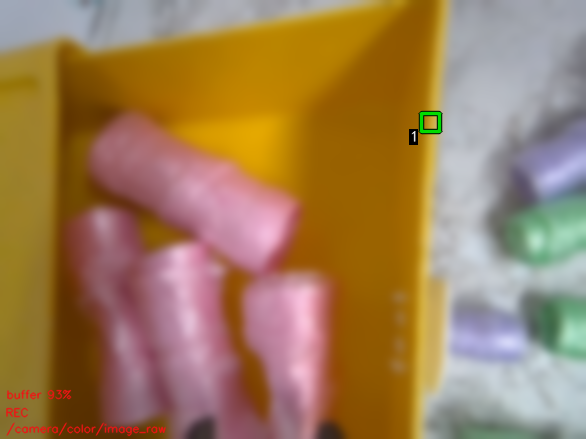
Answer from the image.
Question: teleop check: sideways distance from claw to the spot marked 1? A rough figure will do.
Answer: Right: 2 in.

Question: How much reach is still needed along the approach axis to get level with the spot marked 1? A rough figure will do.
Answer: 1 in.

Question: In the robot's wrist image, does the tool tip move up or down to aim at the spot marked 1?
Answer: Up.

